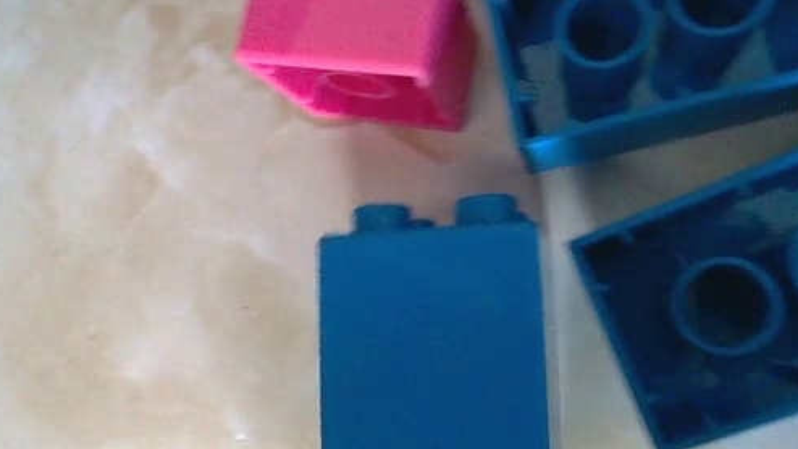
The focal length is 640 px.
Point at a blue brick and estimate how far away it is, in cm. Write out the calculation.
Location: (430, 365)
Edge pixels: (321, 357), (547, 355)
Apparent span = √((547 − 321)² + (357 − 355)²) = 226 px
Actual span ≈ 3.2 cm
Distance = focal length × actual span ÷ apparent span = 640 × 3.2 ÷ 226 = 9.1 cm
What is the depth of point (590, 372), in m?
0.11
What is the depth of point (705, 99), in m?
0.09
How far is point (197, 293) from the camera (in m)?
0.14
